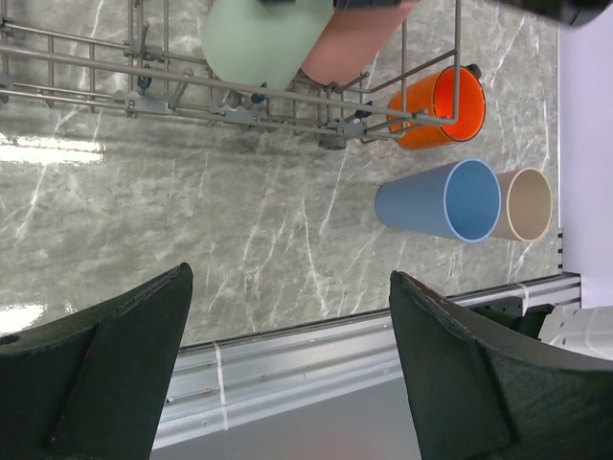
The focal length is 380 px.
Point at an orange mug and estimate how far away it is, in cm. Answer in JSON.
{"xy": [431, 95], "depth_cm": 41.2}
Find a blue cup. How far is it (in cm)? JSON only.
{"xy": [437, 198], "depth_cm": 37.5}
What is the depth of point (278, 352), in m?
0.430
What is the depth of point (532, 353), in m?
0.072
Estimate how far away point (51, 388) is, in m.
0.069
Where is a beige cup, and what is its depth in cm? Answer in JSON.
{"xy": [524, 187], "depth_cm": 46.7}
